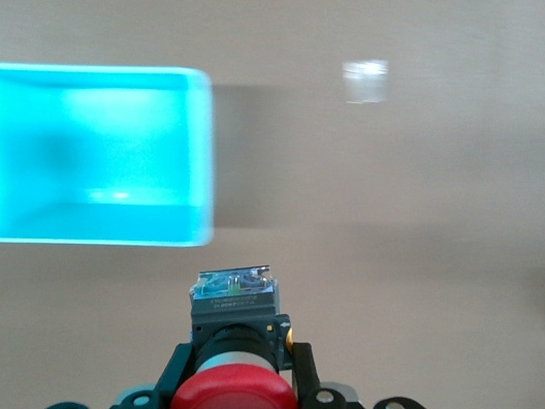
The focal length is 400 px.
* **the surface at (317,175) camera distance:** 31.3 centimeters.
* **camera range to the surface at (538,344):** 35.1 centimeters.
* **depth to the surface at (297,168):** 31.1 centimeters.
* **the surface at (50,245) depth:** 32.3 centimeters.
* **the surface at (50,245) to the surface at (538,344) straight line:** 42.9 centimeters.
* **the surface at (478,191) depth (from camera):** 31.7 centimeters.
